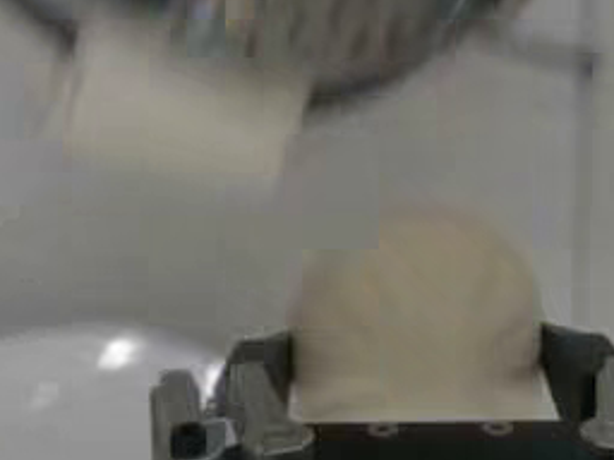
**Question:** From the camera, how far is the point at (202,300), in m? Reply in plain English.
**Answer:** Looks like 0.488 meters.

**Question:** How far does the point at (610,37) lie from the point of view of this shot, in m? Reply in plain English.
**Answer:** I'd estimate 0.595 meters.

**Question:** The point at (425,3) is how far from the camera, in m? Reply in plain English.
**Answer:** Roughly 0.386 meters.

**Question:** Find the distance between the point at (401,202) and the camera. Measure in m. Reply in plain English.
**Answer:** Maybe 0.535 meters.

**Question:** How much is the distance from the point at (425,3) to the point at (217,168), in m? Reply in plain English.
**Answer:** Close to 0.155 meters.

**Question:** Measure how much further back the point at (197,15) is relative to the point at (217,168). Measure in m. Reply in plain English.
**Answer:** About 0.047 meters.

